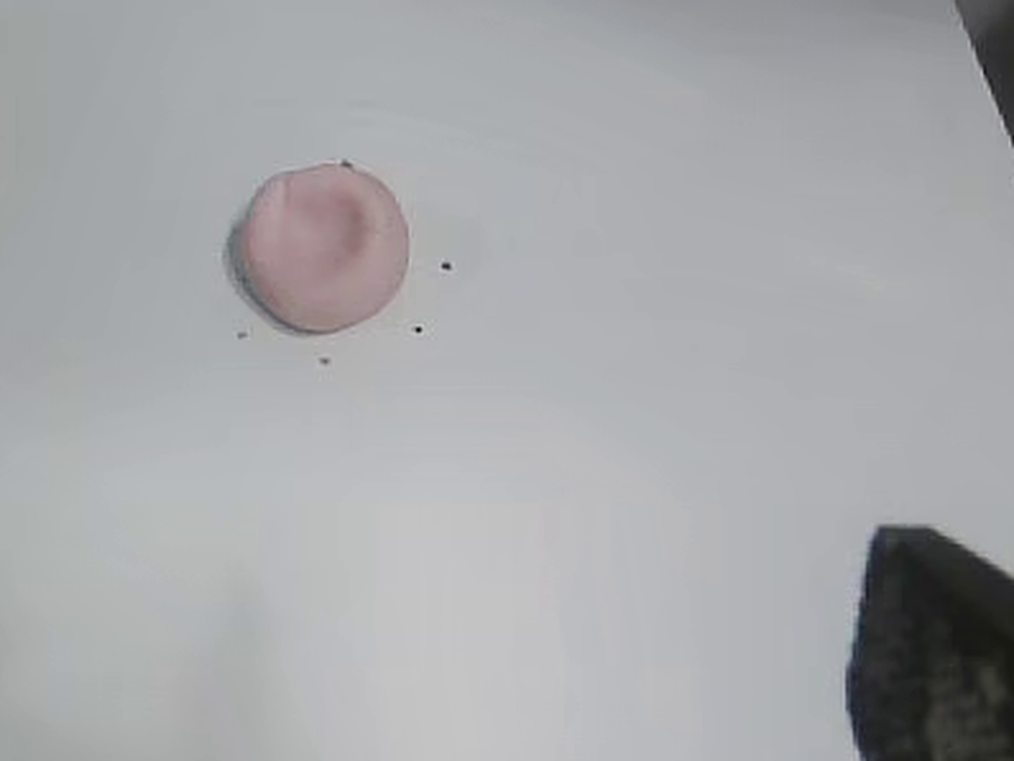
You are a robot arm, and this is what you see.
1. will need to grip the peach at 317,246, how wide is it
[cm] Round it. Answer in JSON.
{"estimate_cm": 7}
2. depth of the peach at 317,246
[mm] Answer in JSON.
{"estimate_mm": 500}
